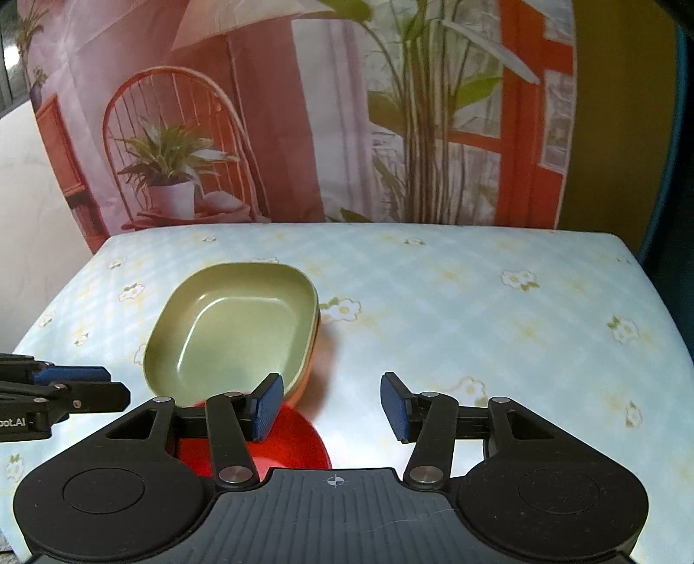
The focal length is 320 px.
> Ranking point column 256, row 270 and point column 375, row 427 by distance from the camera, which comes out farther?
point column 256, row 270
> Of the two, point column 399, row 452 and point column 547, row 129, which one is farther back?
point column 547, row 129
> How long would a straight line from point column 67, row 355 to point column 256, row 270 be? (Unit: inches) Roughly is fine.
12
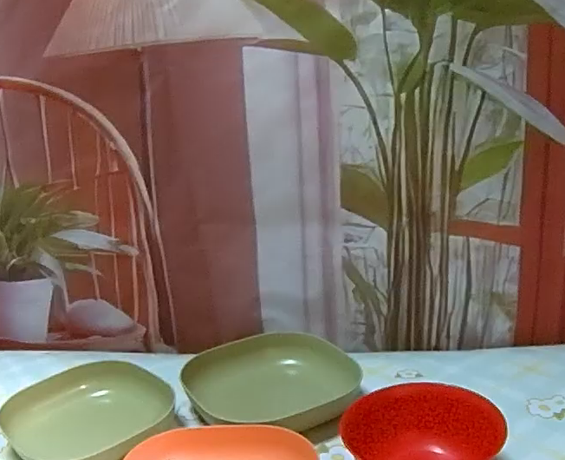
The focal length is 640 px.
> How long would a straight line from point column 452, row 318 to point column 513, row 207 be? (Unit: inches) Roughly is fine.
5
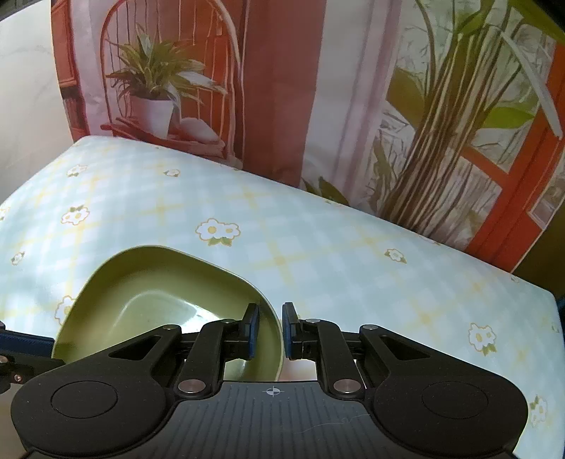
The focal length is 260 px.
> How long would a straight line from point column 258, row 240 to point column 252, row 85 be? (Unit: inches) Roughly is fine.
9
